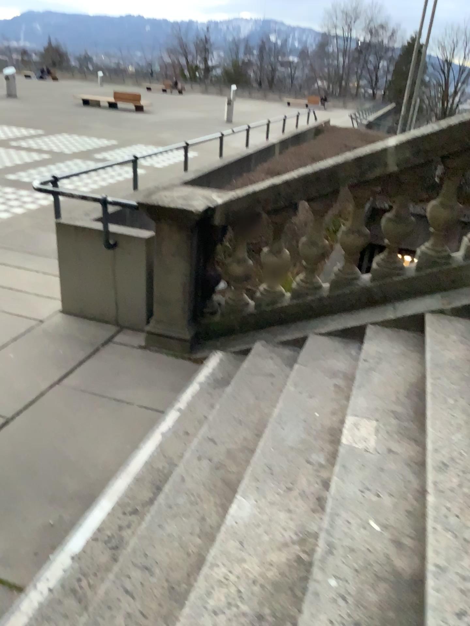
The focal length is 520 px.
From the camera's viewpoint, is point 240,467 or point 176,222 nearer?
point 240,467

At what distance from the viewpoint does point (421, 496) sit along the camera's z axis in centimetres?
195

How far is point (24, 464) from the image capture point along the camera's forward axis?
2730 mm

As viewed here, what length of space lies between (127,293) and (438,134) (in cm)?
246

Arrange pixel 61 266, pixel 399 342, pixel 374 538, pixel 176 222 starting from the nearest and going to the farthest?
pixel 374 538 → pixel 399 342 → pixel 176 222 → pixel 61 266

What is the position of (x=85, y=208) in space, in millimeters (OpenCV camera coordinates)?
(-1128, -748, 3971)

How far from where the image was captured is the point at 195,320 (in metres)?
3.94

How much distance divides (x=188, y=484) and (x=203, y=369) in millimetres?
1310

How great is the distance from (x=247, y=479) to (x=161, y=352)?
74.3 inches

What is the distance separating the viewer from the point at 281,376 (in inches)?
125

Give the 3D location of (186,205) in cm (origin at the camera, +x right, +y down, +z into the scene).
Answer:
(-33, -69, 356)

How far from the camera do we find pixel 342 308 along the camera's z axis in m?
3.57

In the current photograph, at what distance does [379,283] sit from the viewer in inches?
137

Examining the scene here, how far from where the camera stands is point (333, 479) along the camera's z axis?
2.02 metres

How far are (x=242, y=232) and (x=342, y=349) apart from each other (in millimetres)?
1091

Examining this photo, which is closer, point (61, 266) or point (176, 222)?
point (176, 222)

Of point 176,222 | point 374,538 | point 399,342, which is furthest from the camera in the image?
point 176,222

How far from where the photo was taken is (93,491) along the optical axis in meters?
2.57

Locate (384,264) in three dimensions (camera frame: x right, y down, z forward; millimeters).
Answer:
(986, -276, 3430)

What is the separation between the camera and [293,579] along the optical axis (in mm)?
1733

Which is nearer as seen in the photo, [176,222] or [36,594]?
[36,594]

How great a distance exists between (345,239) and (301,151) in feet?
2.15

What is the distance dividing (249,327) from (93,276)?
51.9 inches
